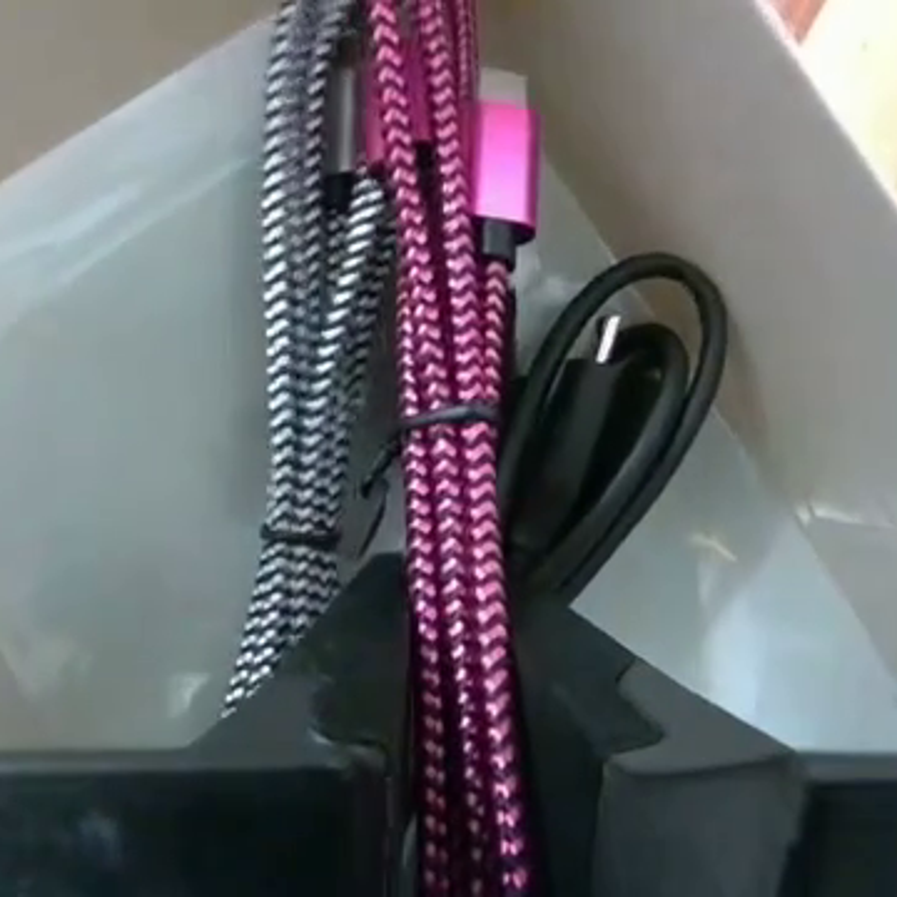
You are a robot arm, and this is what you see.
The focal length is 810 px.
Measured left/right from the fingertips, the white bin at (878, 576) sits 7.1 centimeters to the right.
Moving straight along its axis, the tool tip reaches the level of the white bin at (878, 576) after 2.1 centimeters.
